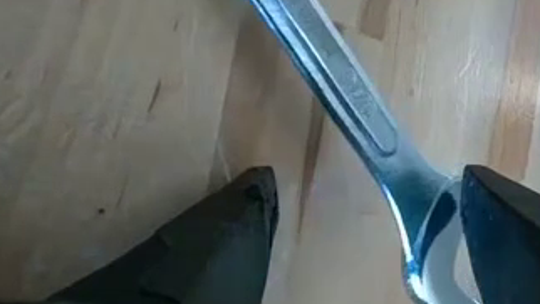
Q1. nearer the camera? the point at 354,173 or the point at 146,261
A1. The point at 146,261 is in front.

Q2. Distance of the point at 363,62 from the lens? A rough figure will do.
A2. Depth: 13 cm.

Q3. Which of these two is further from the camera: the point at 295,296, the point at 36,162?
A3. The more distant is the point at 295,296.

